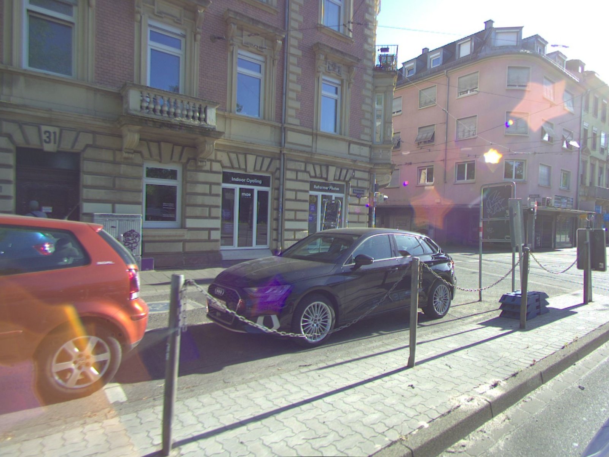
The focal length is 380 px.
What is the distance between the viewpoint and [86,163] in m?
10.1

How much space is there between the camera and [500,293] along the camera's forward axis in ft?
27.2

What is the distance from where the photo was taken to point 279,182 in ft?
44.3

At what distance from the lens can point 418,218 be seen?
30.7 metres

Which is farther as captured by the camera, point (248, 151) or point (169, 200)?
point (248, 151)

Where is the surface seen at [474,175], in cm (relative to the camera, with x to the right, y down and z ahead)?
(1237, -370, 2687)

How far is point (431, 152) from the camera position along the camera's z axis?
2956 cm

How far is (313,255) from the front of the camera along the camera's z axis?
5.39 meters

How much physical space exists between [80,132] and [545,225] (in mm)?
29295

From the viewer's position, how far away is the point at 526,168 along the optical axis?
83.1 feet

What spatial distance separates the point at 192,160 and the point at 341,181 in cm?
609

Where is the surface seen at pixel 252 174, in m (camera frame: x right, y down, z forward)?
(-1.80, -1.79, 13.17)

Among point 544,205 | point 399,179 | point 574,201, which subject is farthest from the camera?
point 399,179

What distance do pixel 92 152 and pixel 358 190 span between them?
9445 mm

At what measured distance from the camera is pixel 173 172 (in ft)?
38.5

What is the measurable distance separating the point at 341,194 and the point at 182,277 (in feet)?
24.8

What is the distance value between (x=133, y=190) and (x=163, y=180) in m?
0.94

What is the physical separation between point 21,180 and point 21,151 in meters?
0.70

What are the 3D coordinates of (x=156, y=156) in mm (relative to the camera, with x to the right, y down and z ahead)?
(-4252, -2000, 11109)

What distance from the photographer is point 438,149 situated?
29.0 meters

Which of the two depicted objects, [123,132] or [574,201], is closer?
[123,132]

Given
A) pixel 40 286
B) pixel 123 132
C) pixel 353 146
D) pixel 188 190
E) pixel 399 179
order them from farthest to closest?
pixel 399 179
pixel 353 146
pixel 188 190
pixel 123 132
pixel 40 286

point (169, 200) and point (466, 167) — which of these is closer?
point (169, 200)
